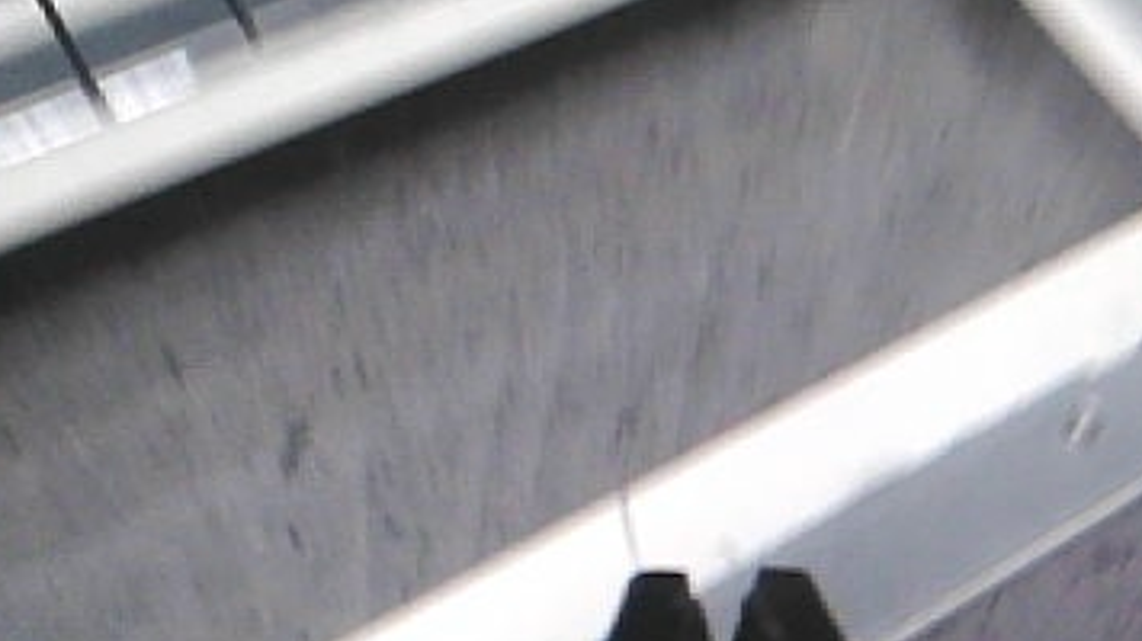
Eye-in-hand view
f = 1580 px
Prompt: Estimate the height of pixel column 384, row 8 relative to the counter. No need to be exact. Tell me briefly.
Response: It's 41mm up.

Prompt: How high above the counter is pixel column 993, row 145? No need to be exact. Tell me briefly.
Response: It's 0mm up.

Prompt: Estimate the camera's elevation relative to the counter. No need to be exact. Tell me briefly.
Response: The camera is at 249mm.

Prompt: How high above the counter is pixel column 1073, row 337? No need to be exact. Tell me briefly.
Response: It's 34mm up.

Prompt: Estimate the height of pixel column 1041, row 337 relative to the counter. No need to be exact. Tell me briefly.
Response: It's 34mm up.

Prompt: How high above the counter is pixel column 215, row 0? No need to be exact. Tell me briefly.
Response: Its height is 43mm.

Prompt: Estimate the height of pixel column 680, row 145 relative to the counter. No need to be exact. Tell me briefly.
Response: It's 0mm up.

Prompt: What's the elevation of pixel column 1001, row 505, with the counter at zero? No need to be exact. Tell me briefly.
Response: It's 34mm up.

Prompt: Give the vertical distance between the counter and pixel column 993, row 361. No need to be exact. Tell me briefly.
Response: Its height is 34mm.

